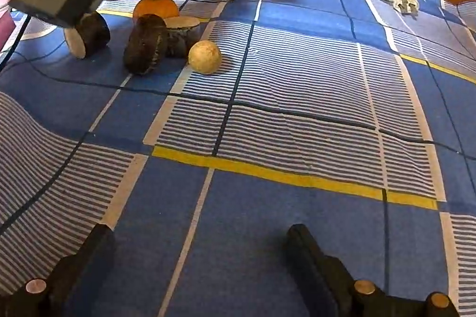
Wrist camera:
Operator: For a two-finger grasp, how wide is the pale tan ball-shaped fruit?
Robot: Looks like 1 inch.
